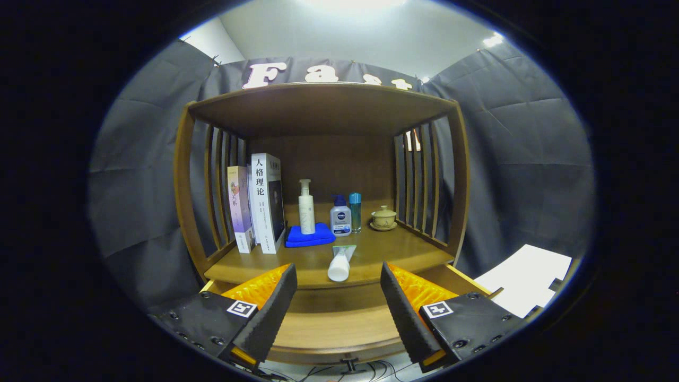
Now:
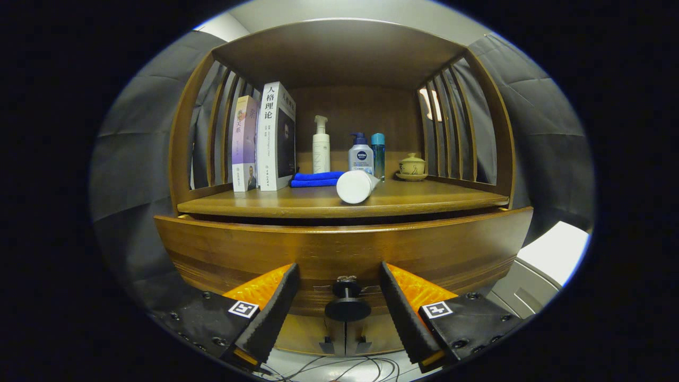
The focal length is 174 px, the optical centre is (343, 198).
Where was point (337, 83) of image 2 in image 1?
[318, 133]
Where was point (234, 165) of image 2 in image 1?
[237, 232]
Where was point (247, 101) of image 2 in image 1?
[237, 172]
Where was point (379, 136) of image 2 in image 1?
[356, 195]
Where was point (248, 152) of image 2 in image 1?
[246, 220]
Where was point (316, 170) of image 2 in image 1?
[303, 228]
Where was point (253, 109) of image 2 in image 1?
[244, 177]
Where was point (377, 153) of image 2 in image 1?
[354, 211]
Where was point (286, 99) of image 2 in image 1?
[272, 165]
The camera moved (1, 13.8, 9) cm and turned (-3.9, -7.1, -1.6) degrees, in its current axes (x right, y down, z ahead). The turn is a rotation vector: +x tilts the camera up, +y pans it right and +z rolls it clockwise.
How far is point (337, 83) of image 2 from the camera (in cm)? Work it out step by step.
In image 1: (318, 133)
Lens distortion: too large to triangulate
Depth by eye ≈ 44.5 cm
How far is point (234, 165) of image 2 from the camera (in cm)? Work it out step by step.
In image 1: (237, 232)
Lens distortion: too large to triangulate
Depth by eye ≈ 29.5 cm
